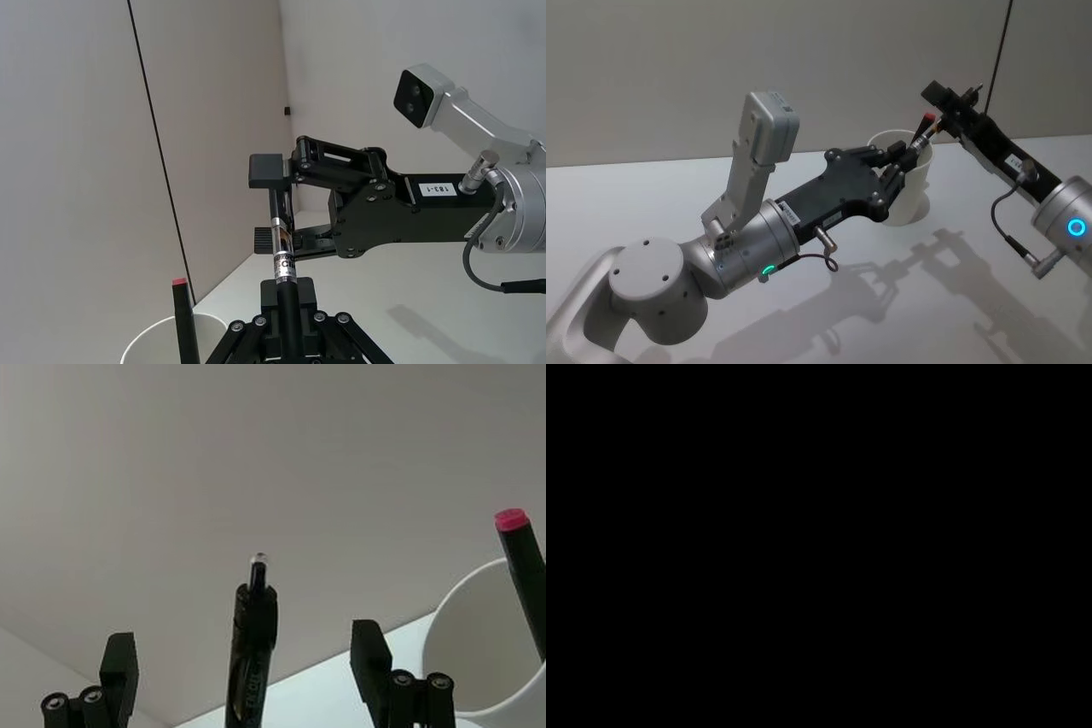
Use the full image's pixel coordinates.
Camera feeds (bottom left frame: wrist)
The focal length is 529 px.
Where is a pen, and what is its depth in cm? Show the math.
Location: (250, 661)
Edges: (230, 652), (270, 655)
Apparent span = sqrt((270 - 230)^2 + (655 - 652)^2) = 40 px
True span: about 1.2 cm
Depth = focal length * true span / apparent span = 529 * 1.2 / 40 = 15.9 cm
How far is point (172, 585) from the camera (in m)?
0.610
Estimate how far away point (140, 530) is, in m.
0.556
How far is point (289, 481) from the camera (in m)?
0.442
